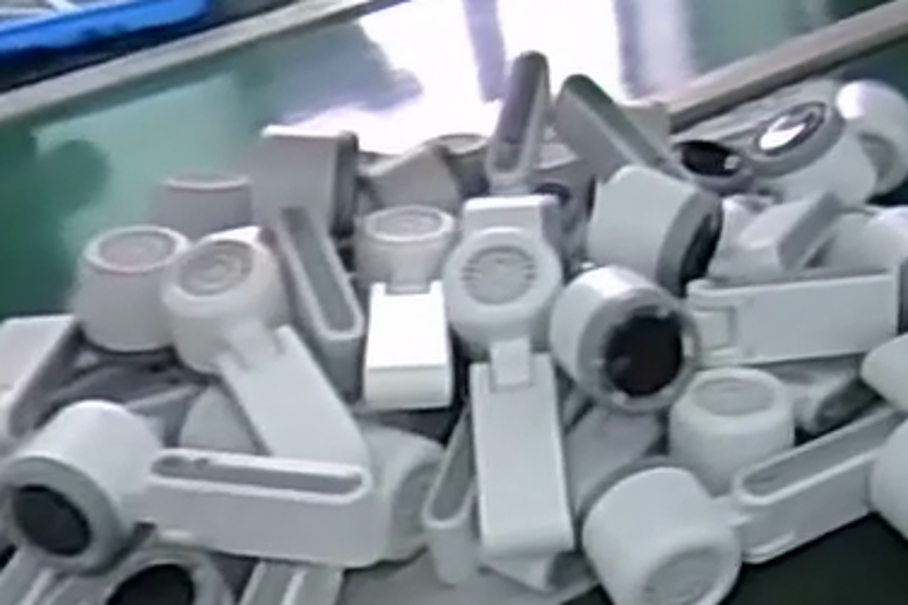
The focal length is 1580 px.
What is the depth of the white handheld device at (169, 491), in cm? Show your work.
Edge pixels: (0, 498), (377, 494)
True span ≈ 16.4 cm
Apparent span = √((377 − 0)² + (498 − 494)²) = 377 px
Distance from the camera = focal length × true span / apparent span = 1580 × 16.4 / 377 = 68.7 cm
